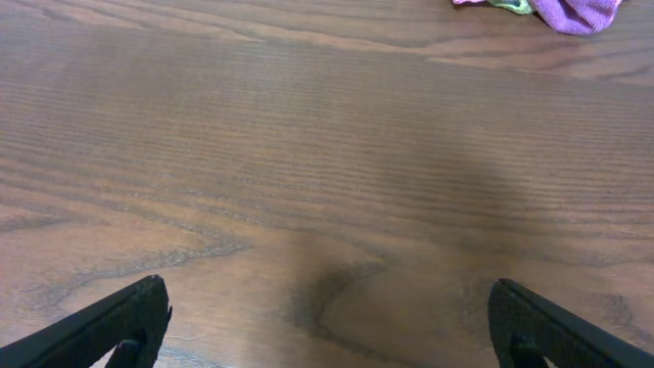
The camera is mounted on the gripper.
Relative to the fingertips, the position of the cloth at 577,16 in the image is higher.
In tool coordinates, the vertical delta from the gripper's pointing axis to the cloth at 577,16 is 84 millimeters up.
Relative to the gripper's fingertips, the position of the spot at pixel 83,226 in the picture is higher.
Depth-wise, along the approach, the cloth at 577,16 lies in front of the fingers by 259 millimeters.
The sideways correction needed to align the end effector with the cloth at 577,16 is 225 millimeters right.
